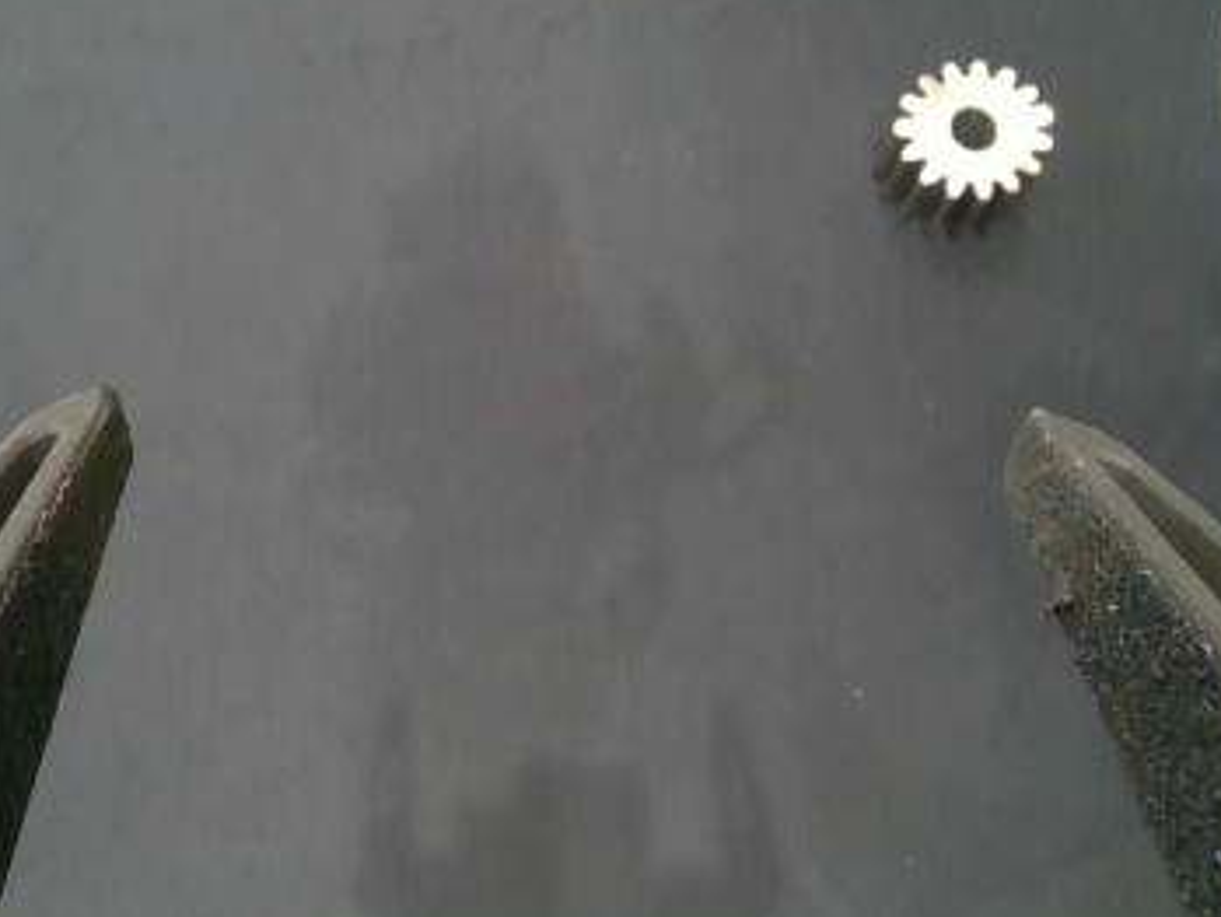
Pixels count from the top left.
With the gripper opened to 0.8 in, will the gear at x=970, y=141 fit between the fingers? Nope.
